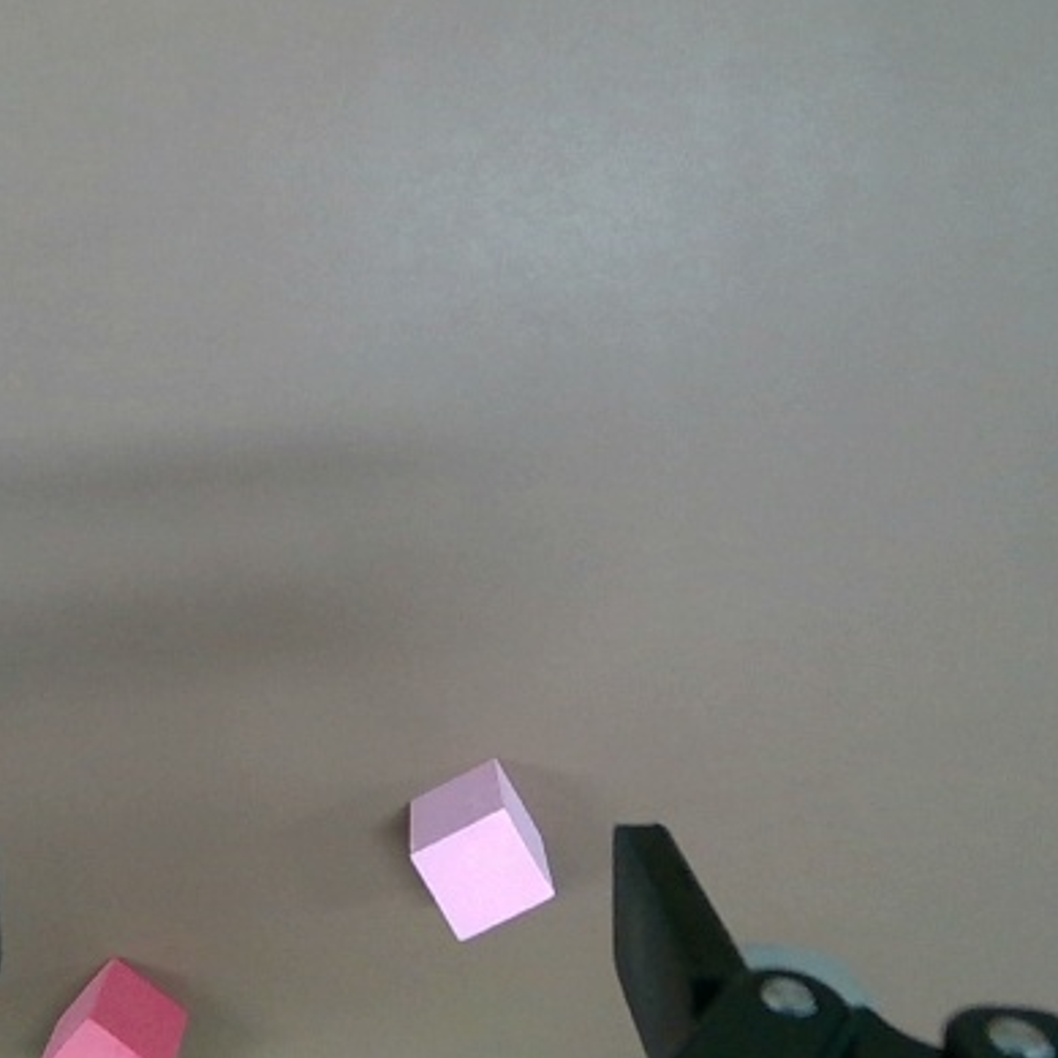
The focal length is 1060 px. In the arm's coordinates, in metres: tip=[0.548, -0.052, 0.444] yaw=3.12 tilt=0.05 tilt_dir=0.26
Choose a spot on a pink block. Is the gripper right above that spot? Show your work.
Pink block: at (474, 836)
Going straight down, the gripper lands at: (390, 461)
Error right in the picture ≈ 0.046 m
Error up in the picture ≈ -0.199 m
Picture right, in the arm's axes = (cos(yaw), sin(yaw)) = (cos(3.12), sin(3.12)) = (-1.000, 0.022)
Picture up, in the arm's axes = (-sin(yaw), cos(yaw)) = (-0.022, -1.000)
Move = error right * picture right + error up * picture up = 0.046 * (-1.000, 0.022) + (-0.199) * (-0.022, -1.000) = (-0.042, 0.200) m
Goal = tip + move = (0.548, -0.052) + (-0.042, 0.200) = (0.506, 0.148) m
Length of the move = sqrt((-0.042)^2 + 0.200^2) = 0.204 m
Lined up (within 0.02 m)? 0.204 >= 0.02, so no
